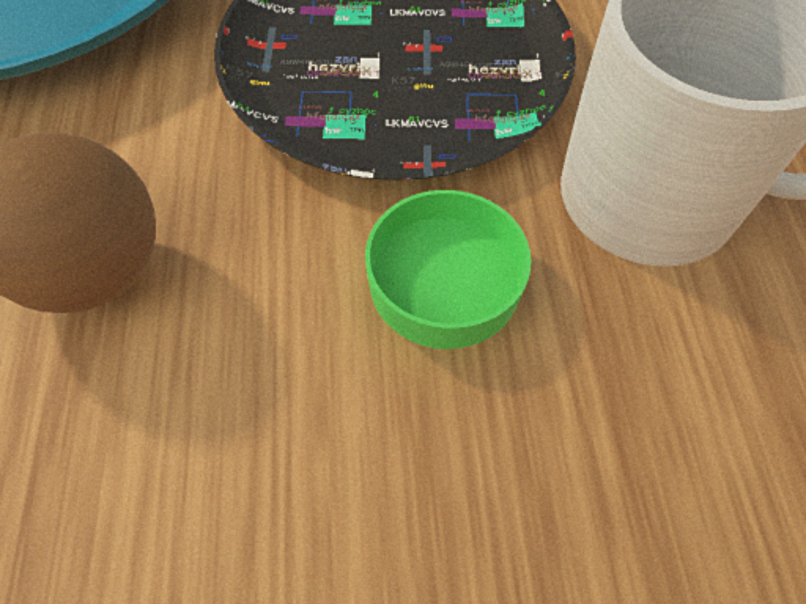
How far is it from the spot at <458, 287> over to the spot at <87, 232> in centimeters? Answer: 13.2
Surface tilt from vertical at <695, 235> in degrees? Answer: 3
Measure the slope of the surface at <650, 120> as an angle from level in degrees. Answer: 90
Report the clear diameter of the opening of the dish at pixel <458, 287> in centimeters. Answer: 5.8
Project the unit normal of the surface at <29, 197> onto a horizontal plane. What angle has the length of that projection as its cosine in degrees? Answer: 67
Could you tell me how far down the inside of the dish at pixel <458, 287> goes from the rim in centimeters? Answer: 1.4
